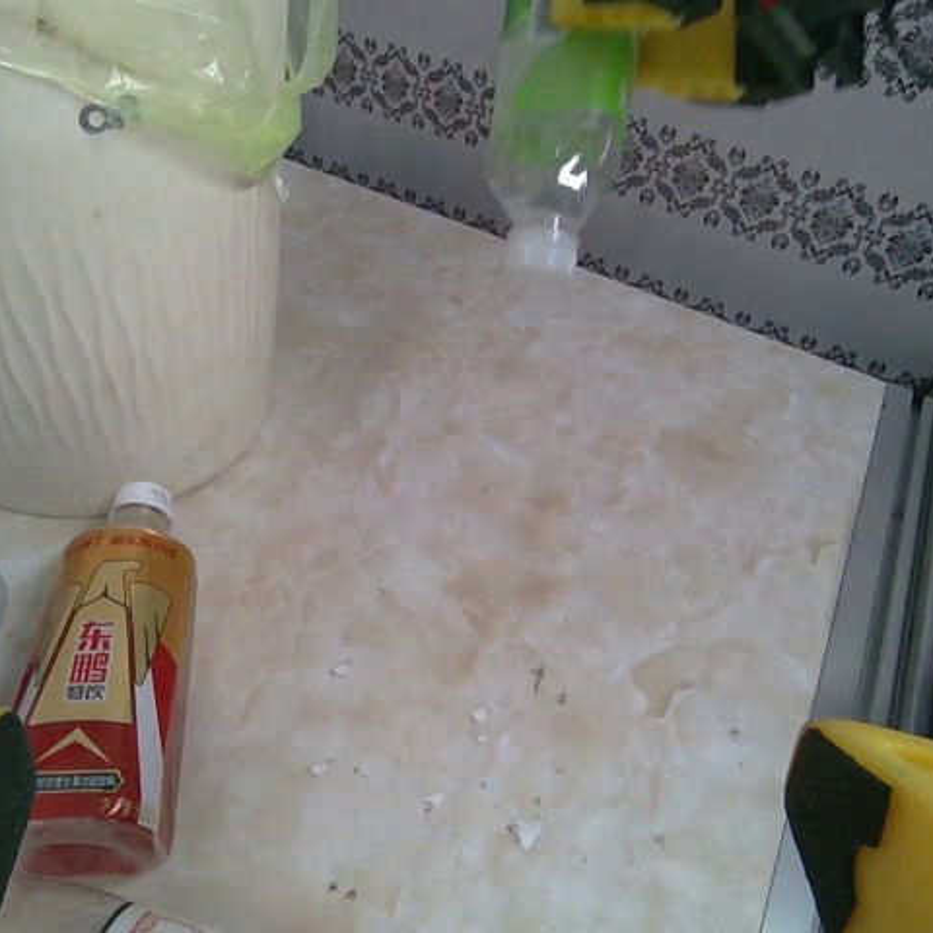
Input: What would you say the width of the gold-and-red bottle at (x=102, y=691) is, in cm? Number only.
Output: 6.3
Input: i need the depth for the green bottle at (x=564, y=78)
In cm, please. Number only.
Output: 31.9
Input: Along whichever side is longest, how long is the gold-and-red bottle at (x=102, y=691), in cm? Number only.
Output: 17.6
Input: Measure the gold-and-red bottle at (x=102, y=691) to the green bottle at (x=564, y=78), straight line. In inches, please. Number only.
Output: 12.3
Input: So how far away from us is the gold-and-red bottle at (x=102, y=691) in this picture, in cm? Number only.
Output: 29.9
